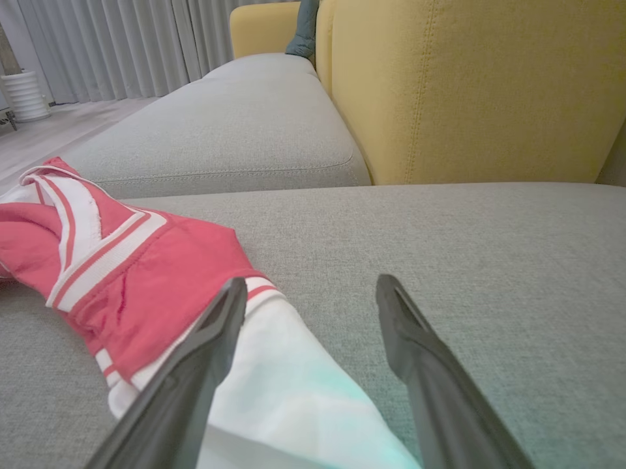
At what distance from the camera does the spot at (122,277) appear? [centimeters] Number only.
14.5
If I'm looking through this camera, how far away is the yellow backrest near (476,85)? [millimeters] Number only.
386
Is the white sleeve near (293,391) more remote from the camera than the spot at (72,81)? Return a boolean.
false
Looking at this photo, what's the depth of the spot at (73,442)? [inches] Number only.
4.3
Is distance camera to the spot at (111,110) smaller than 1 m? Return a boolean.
false
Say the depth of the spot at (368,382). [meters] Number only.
0.129
